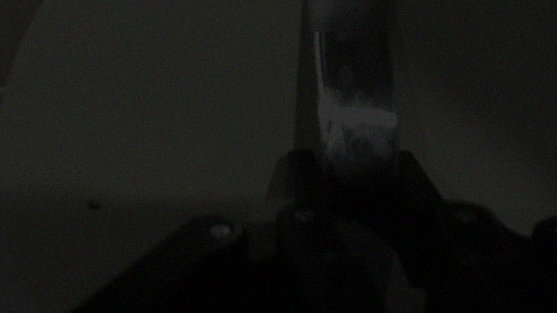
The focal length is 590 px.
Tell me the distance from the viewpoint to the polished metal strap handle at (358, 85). The distance from the camera to the polished metal strap handle at (358, 85) is 153 mm.
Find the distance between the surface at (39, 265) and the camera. From the viewpoint of this photo, the surface at (39, 265) is 171 mm away.
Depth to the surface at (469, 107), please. The photo places the surface at (469, 107) at a depth of 175 mm.
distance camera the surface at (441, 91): The surface at (441, 91) lies at roughly 173 mm from the camera.
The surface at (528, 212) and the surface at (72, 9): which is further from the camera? From the camera's viewpoint, the farther of the surface at (528, 212) and the surface at (72, 9) is the surface at (528, 212).
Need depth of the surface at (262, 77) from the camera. Seen from the camera, the surface at (262, 77) lies at a depth of 165 mm.
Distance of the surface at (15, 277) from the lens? Measured from the camera, the surface at (15, 277) is 240 mm away.
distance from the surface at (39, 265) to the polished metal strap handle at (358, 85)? The direct distance between the surface at (39, 265) and the polished metal strap handle at (358, 85) works out to 105 mm.
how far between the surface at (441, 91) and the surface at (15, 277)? The vector from the surface at (441, 91) to the surface at (15, 277) has a length of 182 mm.
